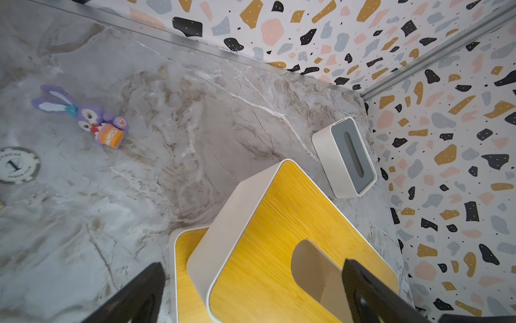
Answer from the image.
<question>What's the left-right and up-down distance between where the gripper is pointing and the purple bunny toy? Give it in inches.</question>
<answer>7.4 inches left; 1.1 inches up</answer>
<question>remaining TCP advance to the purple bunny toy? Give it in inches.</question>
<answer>Approximately 6.6 inches</answer>
